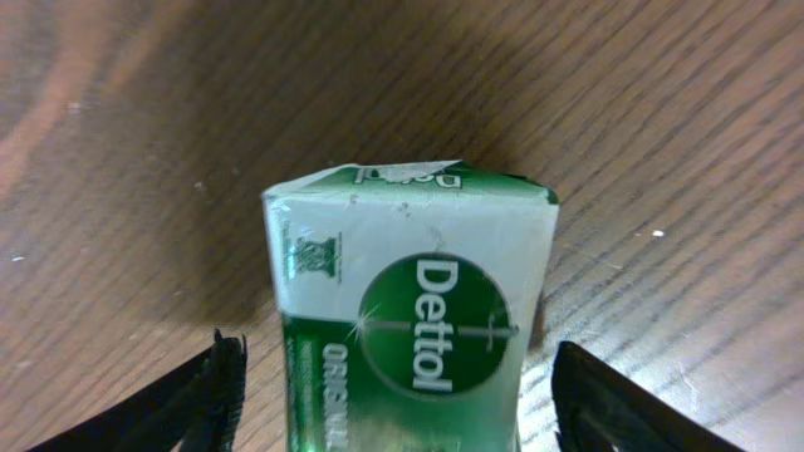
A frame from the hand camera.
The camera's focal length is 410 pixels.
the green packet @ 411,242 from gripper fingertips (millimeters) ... 39
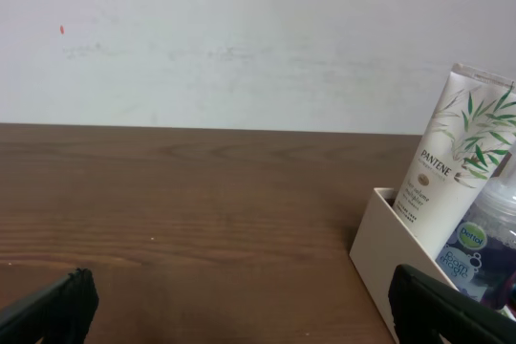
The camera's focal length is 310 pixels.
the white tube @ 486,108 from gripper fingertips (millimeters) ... 225
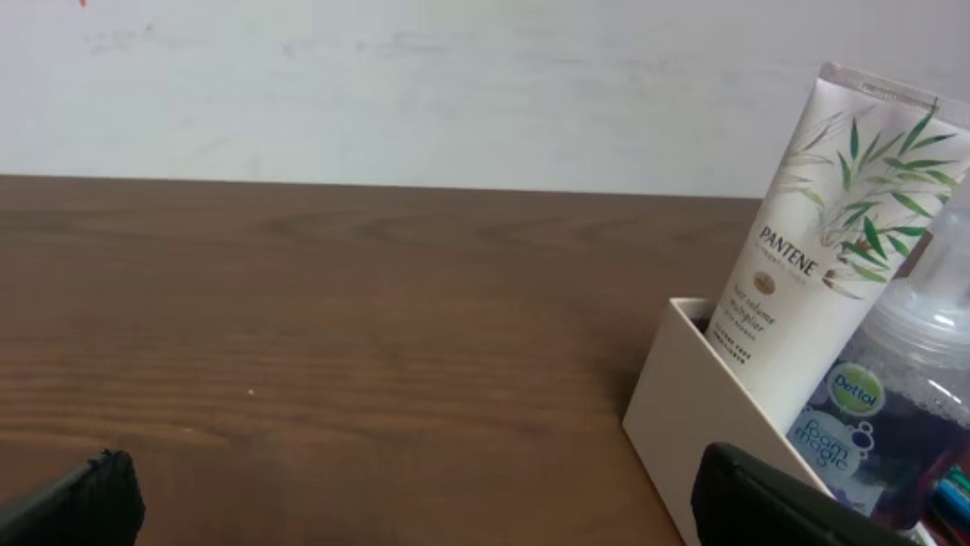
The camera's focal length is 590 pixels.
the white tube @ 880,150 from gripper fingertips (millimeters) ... 224
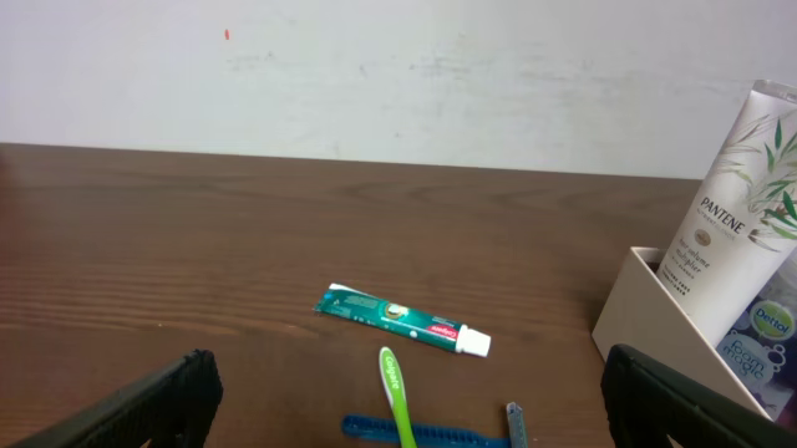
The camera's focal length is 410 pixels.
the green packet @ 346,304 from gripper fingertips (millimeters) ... 245
